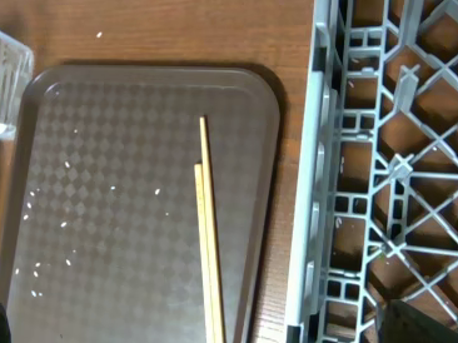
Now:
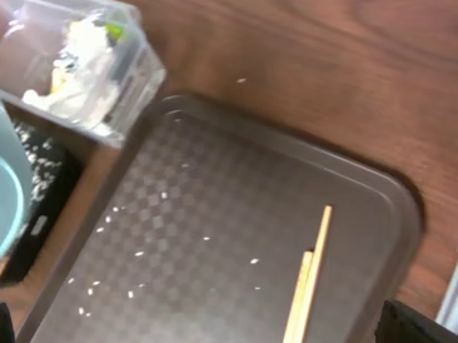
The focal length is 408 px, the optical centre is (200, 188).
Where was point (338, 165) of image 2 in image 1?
[200, 78]
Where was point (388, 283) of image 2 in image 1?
[270, 165]
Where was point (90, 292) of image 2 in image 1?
[36, 274]
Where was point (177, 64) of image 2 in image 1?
[41, 41]
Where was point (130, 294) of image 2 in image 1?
[68, 263]
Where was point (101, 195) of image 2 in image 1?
[14, 186]
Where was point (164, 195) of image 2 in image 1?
[68, 165]
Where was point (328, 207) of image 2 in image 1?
[202, 118]
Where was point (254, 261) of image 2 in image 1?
[157, 191]
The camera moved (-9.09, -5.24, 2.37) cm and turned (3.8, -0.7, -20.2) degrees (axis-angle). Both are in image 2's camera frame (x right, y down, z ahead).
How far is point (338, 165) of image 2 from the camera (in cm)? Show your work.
In image 1: (200, 78)
Lens distortion: small
Without the rotation = (200, 78) rotated by (-3.8, 0.7, 20.2) degrees = (238, 113)
Parallax in x = 238 - 338 = -100 px
Pixels from centre = 238 - 200 = 38 px
Depth = (focal length * move right - pixels from centre * move ahead) / parallax = (408 * (-9.09) - 38 * 2.37) / (-100) = (-3708.72 - 90.06) / (-100) = -3798.78 / (-100) = 38.0 cm
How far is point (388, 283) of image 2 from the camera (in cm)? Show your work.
In image 1: (270, 165)
Lens distortion: small
Without the rotation = (270, 165) rotated by (-3.8, 0.7, 20.2) degrees = (274, 218)
Parallax in x = 274 - 388 = -114 px
Pixels from centre = 274 - 200 = 74 px
Depth = (focal length * move right - pixels from centre * move ahead) / parallax = (408 * (-9.09) - 74 * 2.37) / (-114) = (-3708.72 - 175.38) / (-114) = -3884.1 / (-114) = 34.1 cm
